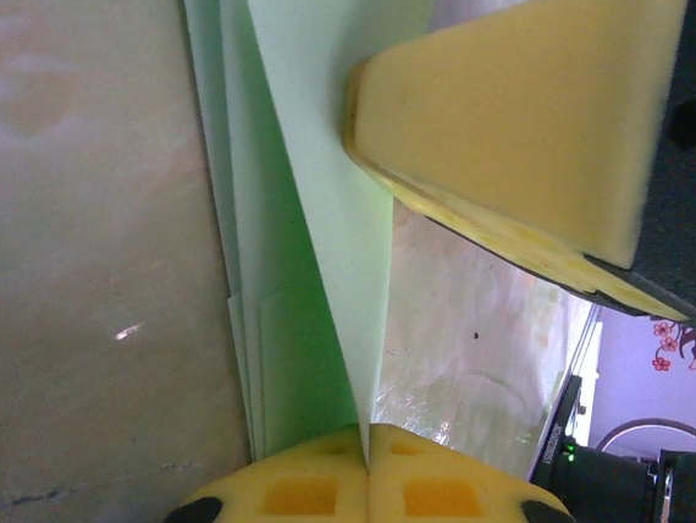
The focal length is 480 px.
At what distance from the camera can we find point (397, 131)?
0.067 metres

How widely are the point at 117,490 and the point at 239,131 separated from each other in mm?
48

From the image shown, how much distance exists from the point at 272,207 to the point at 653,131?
0.166ft

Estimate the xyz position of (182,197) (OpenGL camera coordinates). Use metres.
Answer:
(-0.021, 0.008, -0.061)

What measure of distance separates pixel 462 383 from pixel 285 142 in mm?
124

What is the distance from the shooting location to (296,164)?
0.070 m

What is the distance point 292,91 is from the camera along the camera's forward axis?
0.222 ft

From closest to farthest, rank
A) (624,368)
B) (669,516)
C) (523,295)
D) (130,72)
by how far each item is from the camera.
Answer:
(130,72) → (523,295) → (669,516) → (624,368)

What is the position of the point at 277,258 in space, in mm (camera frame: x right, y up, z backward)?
(-11, 0, -75)

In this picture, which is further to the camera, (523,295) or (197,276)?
(523,295)

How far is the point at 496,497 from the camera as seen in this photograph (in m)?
0.063

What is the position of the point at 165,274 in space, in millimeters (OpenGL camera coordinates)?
(-23, -2, -61)

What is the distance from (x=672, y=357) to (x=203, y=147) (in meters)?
0.692

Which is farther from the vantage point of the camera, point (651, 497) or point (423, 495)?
point (651, 497)

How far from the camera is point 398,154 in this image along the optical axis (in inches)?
2.66

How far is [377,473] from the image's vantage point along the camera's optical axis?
7.0 cm

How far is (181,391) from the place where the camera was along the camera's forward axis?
0.214 ft

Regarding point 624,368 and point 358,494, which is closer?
point 358,494

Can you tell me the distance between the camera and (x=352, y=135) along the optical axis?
72 mm

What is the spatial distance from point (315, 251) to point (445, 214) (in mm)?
24

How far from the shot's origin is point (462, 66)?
0.204 feet

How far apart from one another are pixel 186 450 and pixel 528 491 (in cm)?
4.8

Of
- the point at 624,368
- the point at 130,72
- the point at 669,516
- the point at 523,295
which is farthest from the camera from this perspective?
the point at 624,368
